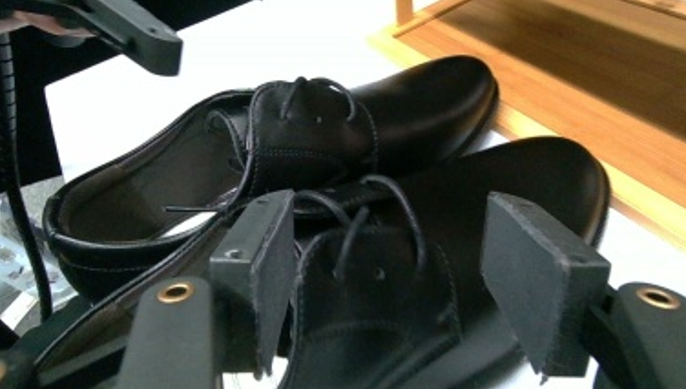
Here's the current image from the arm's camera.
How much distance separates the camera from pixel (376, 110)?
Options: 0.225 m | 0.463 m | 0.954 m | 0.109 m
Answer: 0.225 m
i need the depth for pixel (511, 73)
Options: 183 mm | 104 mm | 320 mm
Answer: 320 mm
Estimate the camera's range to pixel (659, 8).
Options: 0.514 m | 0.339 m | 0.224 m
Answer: 0.339 m
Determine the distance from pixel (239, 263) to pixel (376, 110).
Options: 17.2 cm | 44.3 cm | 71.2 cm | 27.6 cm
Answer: 17.2 cm
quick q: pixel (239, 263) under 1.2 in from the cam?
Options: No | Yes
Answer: No
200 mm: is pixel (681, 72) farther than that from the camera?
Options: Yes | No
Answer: Yes
